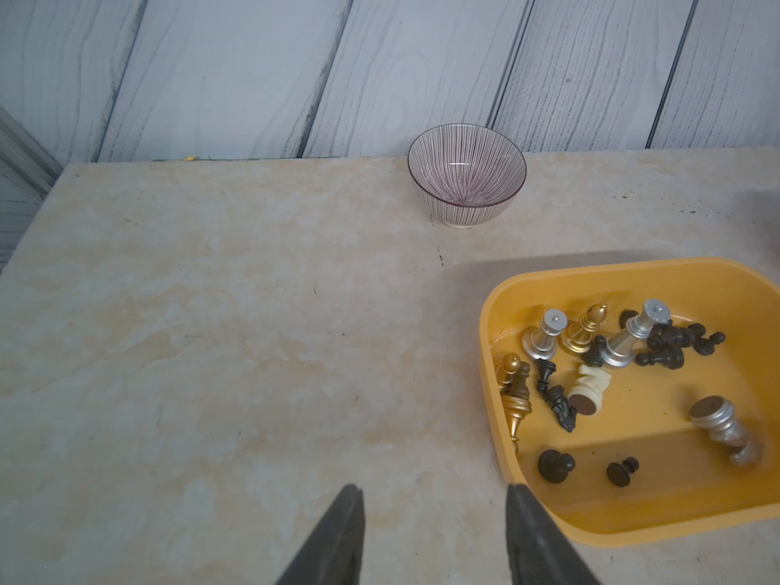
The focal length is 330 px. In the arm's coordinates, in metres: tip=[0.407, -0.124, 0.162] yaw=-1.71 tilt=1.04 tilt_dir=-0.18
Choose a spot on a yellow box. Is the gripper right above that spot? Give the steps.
Yellow box: pixel (776, 370)
Spot straight below the gripper: (406, 513)
Error right in the picture ≈ 0.279 m
Error up in the picture ≈ 0.087 m
Picture right, in the arm's axes = (cos(yaw), sin(yaw)) = (cos(-1.71), sin(-1.71)) = (-0.139, -0.990)
Picture up, in the arm's axes = (-sin(yaw), cos(yaw)) = (0.990, -0.139)
Move = error right × picture right + error up × picture up = 0.279 × (-0.139, -0.990) + 0.087 × (0.990, -0.139) = (0.047, -0.288) m
Goal = tip + move = (0.407, -0.124) + (0.047, -0.288) = (0.454, -0.412) m
Distance to move = √(0.047² + (-0.288)²) = 0.292 m
Lined up (within 0.02 m)? 0.292 ≥ 0.02, so no
